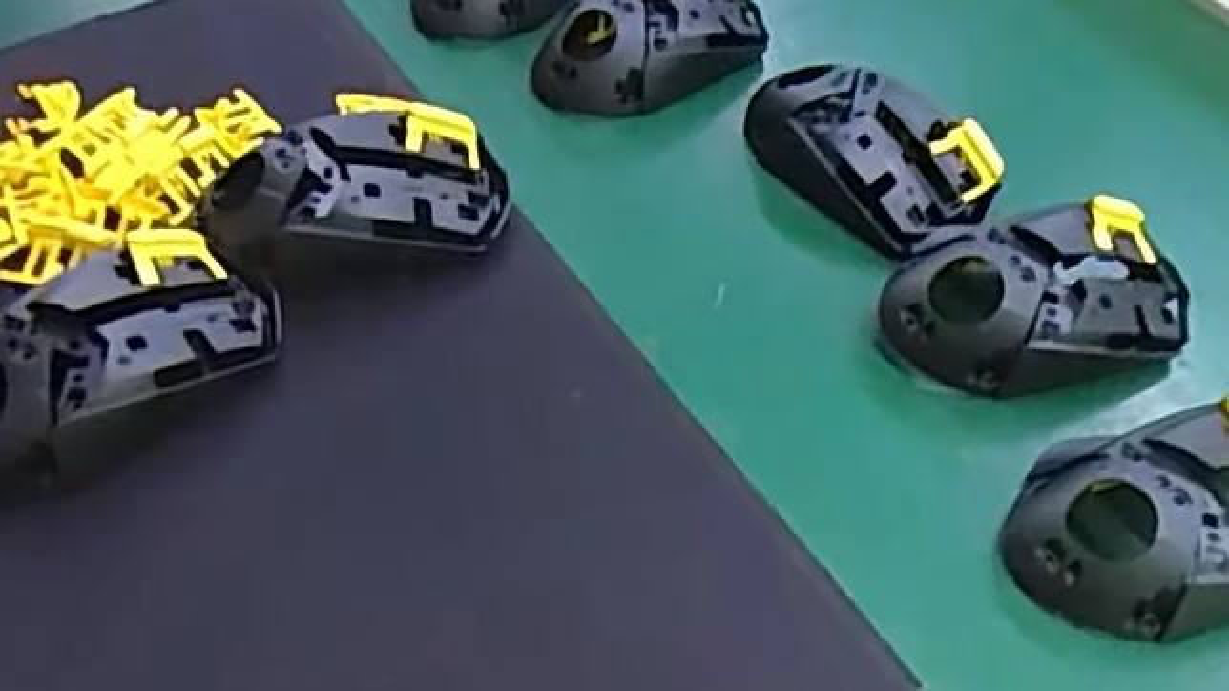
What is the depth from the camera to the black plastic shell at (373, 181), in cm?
44.8
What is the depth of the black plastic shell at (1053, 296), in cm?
44.2
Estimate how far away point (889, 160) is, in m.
0.487
